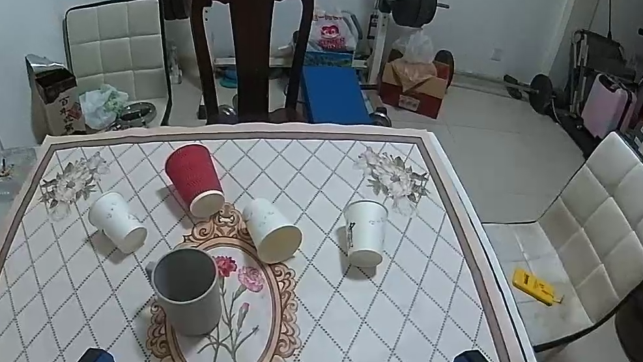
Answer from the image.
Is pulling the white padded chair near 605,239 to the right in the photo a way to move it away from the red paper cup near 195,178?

yes

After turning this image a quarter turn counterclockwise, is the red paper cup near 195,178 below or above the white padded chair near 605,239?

below

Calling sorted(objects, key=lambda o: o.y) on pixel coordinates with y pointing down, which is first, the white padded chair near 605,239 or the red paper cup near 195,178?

the red paper cup

